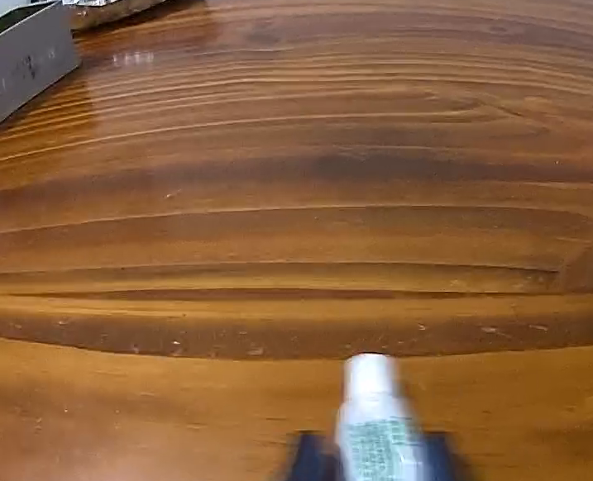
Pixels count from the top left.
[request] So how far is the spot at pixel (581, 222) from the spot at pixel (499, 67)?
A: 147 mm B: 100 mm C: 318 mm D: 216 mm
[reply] A
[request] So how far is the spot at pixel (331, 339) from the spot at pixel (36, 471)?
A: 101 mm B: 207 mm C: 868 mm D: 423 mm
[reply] A
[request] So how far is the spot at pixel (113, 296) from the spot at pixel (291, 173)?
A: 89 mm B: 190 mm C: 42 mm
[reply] A
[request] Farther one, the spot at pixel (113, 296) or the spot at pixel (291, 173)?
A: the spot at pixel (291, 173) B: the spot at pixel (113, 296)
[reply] A
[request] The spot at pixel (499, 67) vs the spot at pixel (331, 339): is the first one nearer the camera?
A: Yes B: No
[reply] B
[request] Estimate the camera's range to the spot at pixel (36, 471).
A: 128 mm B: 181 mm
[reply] A
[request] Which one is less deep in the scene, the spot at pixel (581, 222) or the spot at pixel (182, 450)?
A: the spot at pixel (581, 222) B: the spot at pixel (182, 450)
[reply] B
